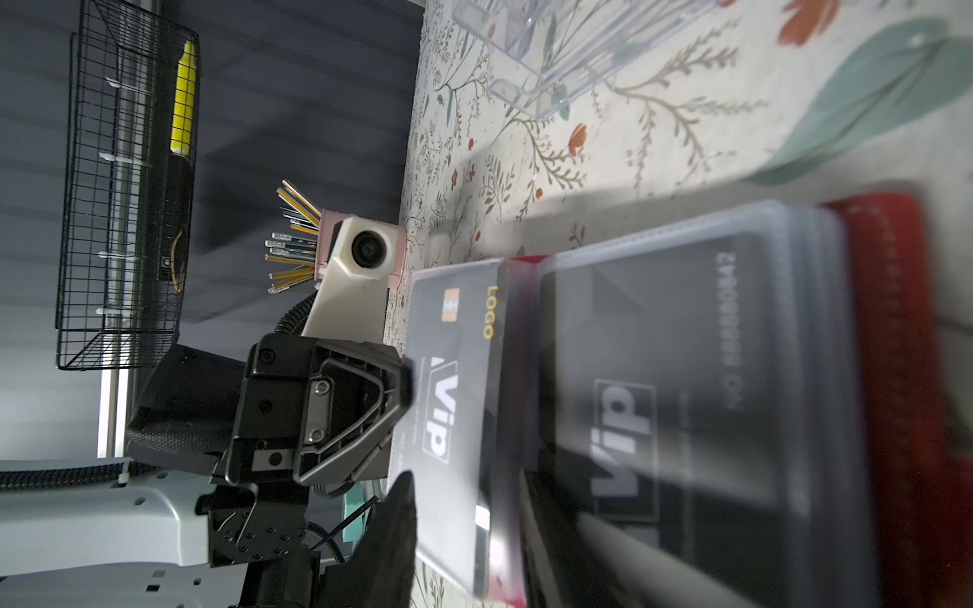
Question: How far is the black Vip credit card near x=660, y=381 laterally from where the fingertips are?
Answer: Right by 0.036 m

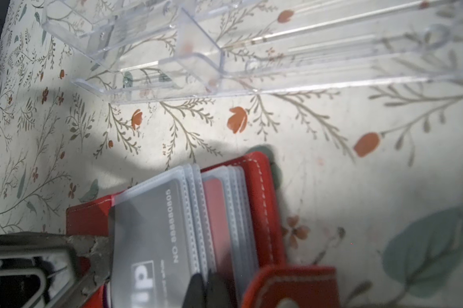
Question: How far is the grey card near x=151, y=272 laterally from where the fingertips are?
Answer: Left by 0.024 m

